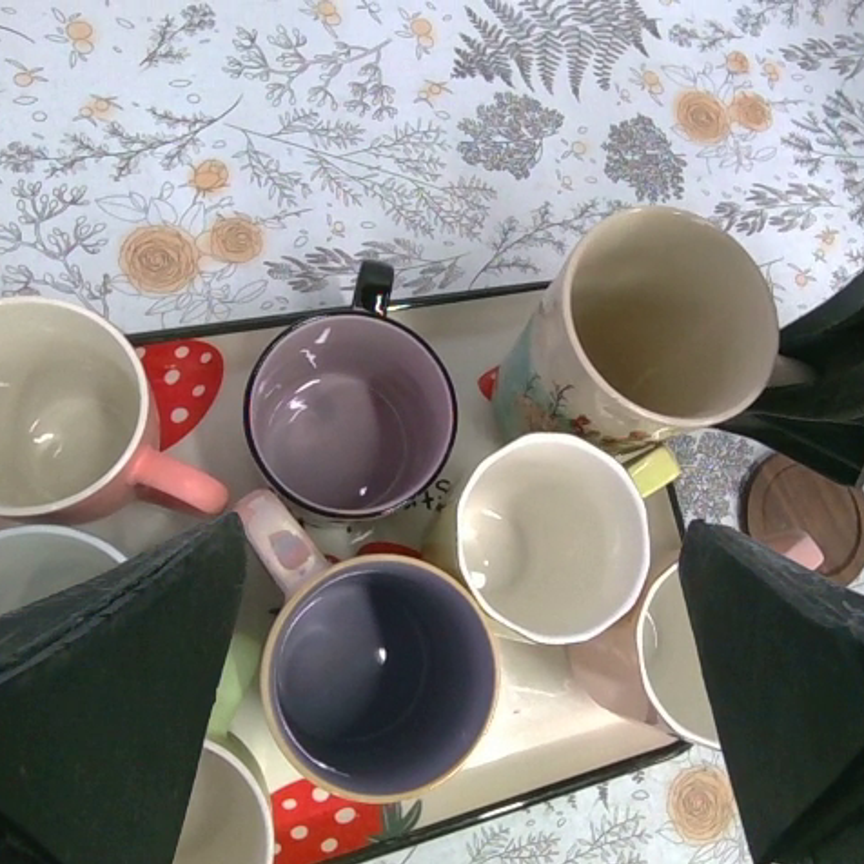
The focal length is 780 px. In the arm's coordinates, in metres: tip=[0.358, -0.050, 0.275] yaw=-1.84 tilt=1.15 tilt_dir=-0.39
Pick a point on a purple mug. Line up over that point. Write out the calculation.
Purple mug: at (376, 672)
Where the gripper would land: (362, 598)
Offset right in the picture ≈ 0.010 m
Offset up in the picture ≈ -0.027 m
Picture right, in the arm's axes = (cos(yaw), sin(yaw)) = (cos(-1.84), sin(-1.84)) = (-0.266, -0.964)
Picture up, in the arm's axes = (-sin(yaw), cos(yaw)) = (0.964, -0.266)
Move = offset right × picture right + offset up × picture up = 0.010 × (-0.266, -0.964) + (-0.027) × (0.964, -0.266) = (-0.029, -0.002) m
Goal = tip + move = (0.358, -0.050) + (-0.029, -0.002) = (0.329, -0.052) m
Distance to move = √((-0.029)² + (-0.002)²) = 0.029 m
Lined up to begin with (within 0.02 m)? 0.029 ≥ 0.02, so no
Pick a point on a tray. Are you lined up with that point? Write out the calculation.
Tray: at (558, 745)
Where the gripper would land: (362, 598)
Offset right in the picture ≈ 0.116 m
Offset up in the picture ≈ -0.067 m
Picture right, in the arm's axes = (cos(yaw), sin(yaw)) = (cos(-1.84), sin(-1.84)) = (-0.266, -0.964)
Picture up, in the arm's axes = (-sin(yaw), cos(yaw)) = (0.964, -0.266)
Move = offset right × picture right + offset up × picture up = 0.116 × (-0.266, -0.964) + (-0.067) × (0.964, -0.266) = (-0.095, -0.094) m
Goal = tip + move = (0.358, -0.050) + (-0.095, -0.094) = (0.263, -0.144) m
Distance to move = √((-0.095)² + (-0.094)²) = 0.134 m
Lined up (within 0.02 m)? 0.134 ≥ 0.02, so no
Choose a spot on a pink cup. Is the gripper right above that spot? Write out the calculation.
Pink cup: at (29, 425)
Where the gripper would land: (362, 598)
Offset right in the picture ≈ -0.149 m
Offset up in the picture ≈ 0.082 m
Picture right, in the arm's axes = (cos(yaw), sin(yaw)) = (cos(-1.84), sin(-1.84)) = (-0.266, -0.964)
Picture up, in the arm's axes = (-sin(yaw), cos(yaw)) = (0.964, -0.266)
Move = offset right × picture right + offset up × picture up = -0.149 × (-0.266, -0.964) + 0.082 × (0.964, -0.266) = (0.119, 0.122) m
Goal = tip + move = (0.358, -0.050) + (0.119, 0.122) = (0.477, 0.072) m
Distance to move = √(0.119² + 0.122²) = 0.170 m
Lined up (within 0.02 m)? 0.170 ≥ 0.02, so no
